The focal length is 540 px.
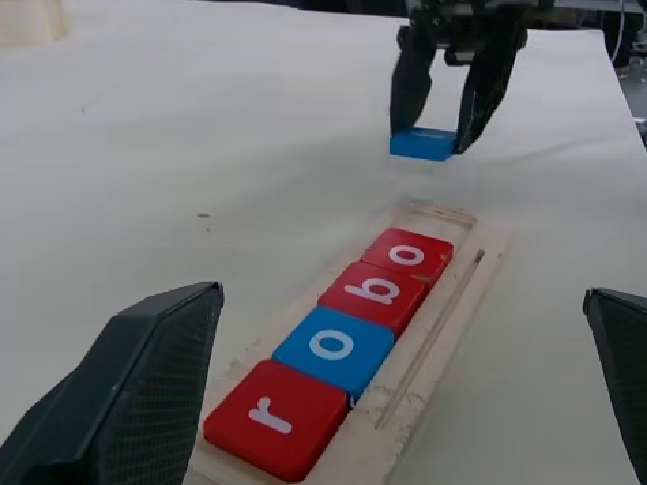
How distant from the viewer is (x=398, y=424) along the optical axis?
0.517ft

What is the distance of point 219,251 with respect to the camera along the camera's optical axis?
25.3 centimetres

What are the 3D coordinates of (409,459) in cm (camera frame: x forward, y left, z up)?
(15.5, -2.6, -6.5)

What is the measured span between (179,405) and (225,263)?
0.546 ft

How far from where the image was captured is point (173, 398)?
7.8 centimetres

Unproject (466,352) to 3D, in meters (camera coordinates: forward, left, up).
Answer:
(0.196, -0.054, -0.041)

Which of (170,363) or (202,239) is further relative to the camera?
(202,239)

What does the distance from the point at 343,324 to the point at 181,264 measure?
9.0cm

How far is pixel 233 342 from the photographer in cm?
20.2

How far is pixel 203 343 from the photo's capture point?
9.4 centimetres

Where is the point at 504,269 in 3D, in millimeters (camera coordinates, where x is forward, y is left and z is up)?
(242, -84, -12)

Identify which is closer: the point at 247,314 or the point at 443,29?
the point at 247,314

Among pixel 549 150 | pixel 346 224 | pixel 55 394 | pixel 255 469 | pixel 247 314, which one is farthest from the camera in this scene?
pixel 549 150

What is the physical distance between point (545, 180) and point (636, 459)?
0.263 metres

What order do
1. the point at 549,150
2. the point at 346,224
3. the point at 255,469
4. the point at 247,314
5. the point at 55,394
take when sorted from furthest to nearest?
the point at 549,150 > the point at 346,224 > the point at 247,314 > the point at 255,469 > the point at 55,394

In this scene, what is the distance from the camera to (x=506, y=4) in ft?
0.878

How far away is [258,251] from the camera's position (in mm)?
253

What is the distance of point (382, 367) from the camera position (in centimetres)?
17.7

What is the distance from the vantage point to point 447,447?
159mm

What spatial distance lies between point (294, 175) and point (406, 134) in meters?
0.070

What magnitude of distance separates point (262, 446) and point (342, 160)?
22.0 centimetres

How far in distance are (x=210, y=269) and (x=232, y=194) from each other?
7.0 cm

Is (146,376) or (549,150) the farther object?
(549,150)
